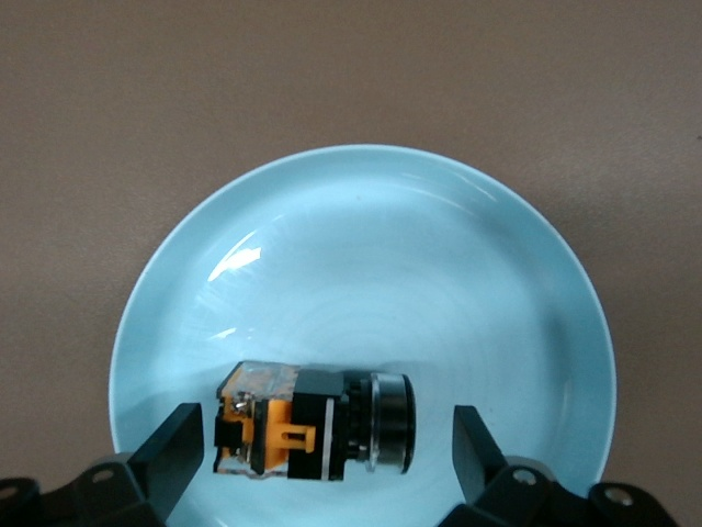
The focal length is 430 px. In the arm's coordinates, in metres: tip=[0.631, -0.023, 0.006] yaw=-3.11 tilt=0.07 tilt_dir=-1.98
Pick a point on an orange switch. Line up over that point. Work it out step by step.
Orange switch: pixel (318, 439)
Where the gripper would land: (327, 429)
Gap right in the image ≈ -0.002 m
Gap up in the image ≈ 0.007 m (as if seen from straight overhead; perspective puts the point's pixel below the landing spot)
Image right, in the arm's axes = (cos(yaw), sin(yaw)) = (cos(-3.11), sin(-3.11)) = (-1.000, -0.032)
Image up, in the arm's axes = (-sin(yaw), cos(yaw)) = (0.032, -1.000)
Move = gap right · image right + gap up · image up = -0.002 · (-1.000, -0.032) + 0.007 · (0.032, -1.000) = (0.002, -0.007) m
Target = tip + move = (0.631, -0.023) + (0.002, -0.007) = (0.633, -0.030) m
Distance to move = √(0.002² + (-0.007)²) = 0.007 m
Lined up to begin with (within 0.02 m)? 0.007 < 0.02, so yes
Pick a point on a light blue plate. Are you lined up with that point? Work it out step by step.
Light blue plate: pixel (362, 275)
Where the gripper would land: (327, 429)
Gap right in the image ≈ 0.015 m
Gap up in the image ≈ 0.060 m
Image right, in the arm's axes = (cos(yaw), sin(yaw)) = (cos(-3.11), sin(-3.11)) = (-1.000, -0.032)
Image up, in the arm's axes = (-sin(yaw), cos(yaw)) = (0.032, -1.000)
Move = gap right · image right + gap up · image up = 0.015 · (-1.000, -0.032) + 0.060 · (0.032, -1.000) = (-0.013, -0.060) m
Target = tip + move = (0.631, -0.023) + (-0.013, -0.060) = (0.618, -0.083) m
Distance to move = √((-0.013)² + (-0.060)²) = 0.061 m
Lined up (within 0.02 m)? 0.061 ≥ 0.02, so no
